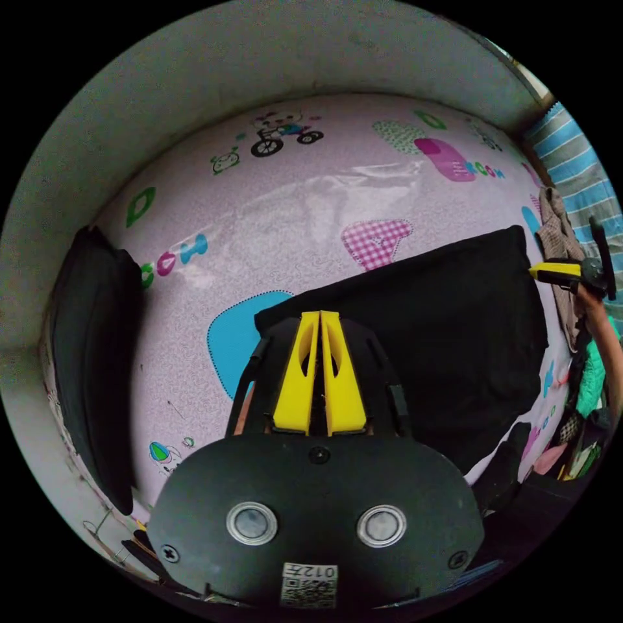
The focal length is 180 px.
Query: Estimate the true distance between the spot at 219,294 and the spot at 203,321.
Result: Around 3.7cm
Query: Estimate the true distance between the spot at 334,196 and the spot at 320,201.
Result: Around 2.0cm
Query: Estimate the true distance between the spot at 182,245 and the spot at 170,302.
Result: Around 7.9cm
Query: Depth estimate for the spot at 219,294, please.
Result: Around 19.4cm
